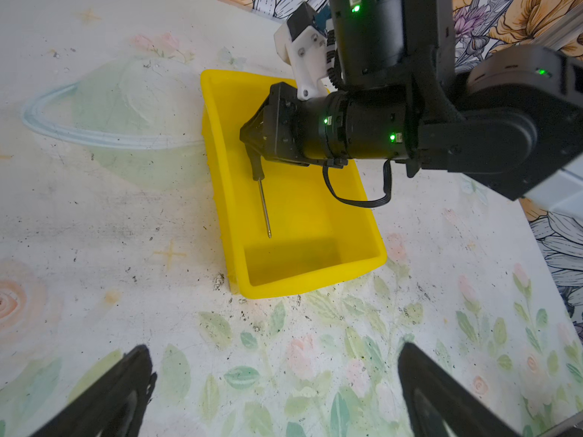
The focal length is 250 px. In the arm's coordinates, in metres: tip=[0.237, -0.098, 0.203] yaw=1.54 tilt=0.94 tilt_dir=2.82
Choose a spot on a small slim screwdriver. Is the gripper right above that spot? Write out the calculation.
Small slim screwdriver: pixel (264, 206)
Where the gripper would land: (205, 348)
Gap right in the image ≈ 0.058 m
Gap up in the image ≈ 0.158 m
Image right, in the arm's axes = (cos(yaw), sin(yaw)) = (cos(1.54), sin(1.54)) = (0.031, 1.000)
Image up, in the arm's axes = (-sin(yaw), cos(yaw)) = (-1.000, 0.031)
Move = gap right · image right + gap up · image up = 0.058 · (0.031, 1.000) + 0.158 · (-1.000, 0.031) = (-0.156, 0.063) m
Target = tip + move = (0.237, -0.098) + (-0.156, 0.063) = (0.081, -0.035) m
Length of the move = √((-0.156)² + 0.063²) = 0.168 m
Lined up (within 0.02 m)? 0.168 ≥ 0.02, so no
